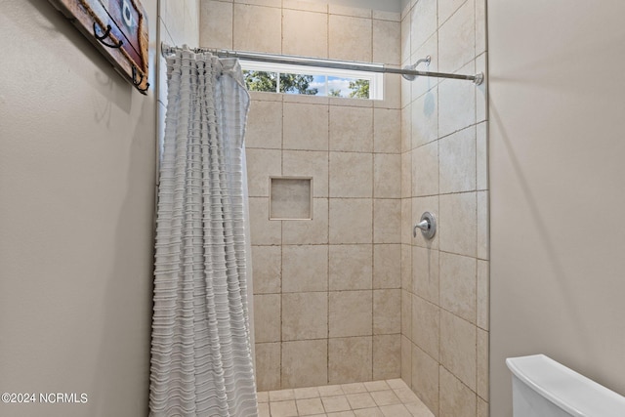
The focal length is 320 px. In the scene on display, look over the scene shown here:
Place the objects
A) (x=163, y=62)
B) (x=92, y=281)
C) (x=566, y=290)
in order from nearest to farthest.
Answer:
1. (x=92, y=281)
2. (x=566, y=290)
3. (x=163, y=62)

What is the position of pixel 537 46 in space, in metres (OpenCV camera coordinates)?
(0.87, -0.63, 1.23)

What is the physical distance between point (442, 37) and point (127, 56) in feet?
5.65

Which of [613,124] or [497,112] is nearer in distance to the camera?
[613,124]

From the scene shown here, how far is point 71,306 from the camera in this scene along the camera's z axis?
2.13ft

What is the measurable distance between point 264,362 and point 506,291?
5.22 ft

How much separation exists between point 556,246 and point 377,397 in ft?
5.11

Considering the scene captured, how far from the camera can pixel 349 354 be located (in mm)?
2291

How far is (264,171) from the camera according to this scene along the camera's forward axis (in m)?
2.22

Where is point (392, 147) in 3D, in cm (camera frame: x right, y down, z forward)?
(60, -45, 239)

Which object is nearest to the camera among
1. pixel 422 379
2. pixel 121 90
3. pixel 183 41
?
pixel 121 90

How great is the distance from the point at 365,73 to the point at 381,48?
0.70 feet

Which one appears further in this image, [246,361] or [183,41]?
[183,41]

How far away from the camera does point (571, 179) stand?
1.08m

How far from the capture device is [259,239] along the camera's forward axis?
2213mm

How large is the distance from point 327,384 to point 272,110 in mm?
1962

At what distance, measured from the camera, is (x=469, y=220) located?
5.29 ft

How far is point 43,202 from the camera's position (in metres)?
0.55

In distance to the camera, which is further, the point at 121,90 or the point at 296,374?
the point at 296,374

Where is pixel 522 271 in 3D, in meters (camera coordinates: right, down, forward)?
(0.85, 0.25, 1.28)

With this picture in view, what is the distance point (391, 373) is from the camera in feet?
7.68

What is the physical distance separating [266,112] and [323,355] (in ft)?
5.76

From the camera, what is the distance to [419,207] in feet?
6.97
